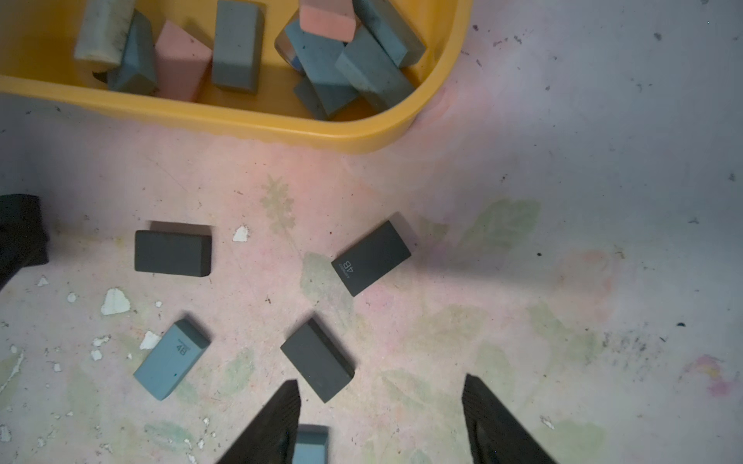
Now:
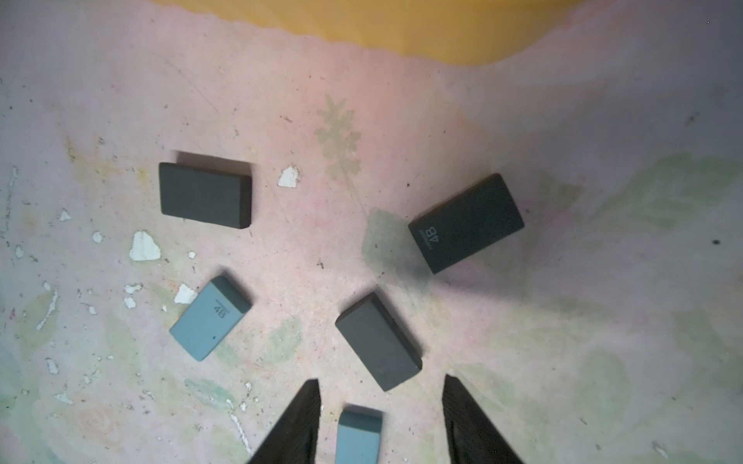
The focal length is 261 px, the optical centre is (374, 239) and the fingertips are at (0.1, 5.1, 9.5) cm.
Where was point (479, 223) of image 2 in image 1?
[379, 255]
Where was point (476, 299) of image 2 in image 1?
[391, 314]
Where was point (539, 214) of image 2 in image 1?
[423, 245]
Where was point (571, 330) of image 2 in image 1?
[462, 330]
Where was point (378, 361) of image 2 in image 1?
[318, 376]
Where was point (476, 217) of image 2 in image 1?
[377, 251]
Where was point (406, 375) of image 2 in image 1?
[340, 385]
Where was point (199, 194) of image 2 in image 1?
[167, 252]
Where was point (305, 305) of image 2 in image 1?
[256, 336]
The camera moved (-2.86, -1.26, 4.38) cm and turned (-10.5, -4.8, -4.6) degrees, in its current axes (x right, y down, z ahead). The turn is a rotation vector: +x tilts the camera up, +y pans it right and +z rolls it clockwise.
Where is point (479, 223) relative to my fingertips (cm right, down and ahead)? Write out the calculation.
In image 1: (379, 255)
Lens distortion: small
Without the rotation = (379, 255) rotated by (10.5, 4.8, 4.6) degrees = (402, 208)
Parallax in x = 402 - 479 = -77 px
Pixels from centre = 402 - 374 = 28 px
Depth = (focal length · move right - pixels from centre · move ahead) / parallax = (261 · (-2.86) - 28 · 4.38) / (-77) = (-746.46 - 122.64) / (-77) = -869.1 / (-77) = 11.3 cm
Right of the camera = (x - centre x) · depth / focal length = (479 - 374) · 11.3 / 261 = 4.5 cm
Down from the camera = (y - centre y) · depth / focal length = (223 - 239) · 11.3 / 261 = -0.7 cm
Offset = (right, down, depth) - fingertips = (4.5, -0.7, 11.3) - (0.1, 5.1, 9.5) = (4.4, -5.8, 1.8) cm
Between the fingers? no
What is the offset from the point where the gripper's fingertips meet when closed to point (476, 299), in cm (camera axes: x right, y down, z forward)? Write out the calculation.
In image 1: (391, 314)
Lens distortion: small
Without the rotation = (391, 314) rotated by (10.5, 4.8, 4.6) degrees = (408, 267)
Parallax in x = 408 - 476 = -68 px
Pixels from centre = 408 - 374 = 34 px
Depth = (focal length · move right - pixels from centre · move ahead) / parallax = (261 · (-2.86) - 34 · 4.38) / (-68) = (-746.46 - 148.92) / (-68) = -895.38 / (-68) = 13.2 cm
Right of the camera ≈ 5.2 cm
Down from the camera ≈ 2.8 cm
Offset = (right, down, depth) - fingertips = (5.2, 2.8, 13.2) - (0.1, 5.1, 9.5) = (5.1, -2.3, 3.7) cm
Between the fingers? no
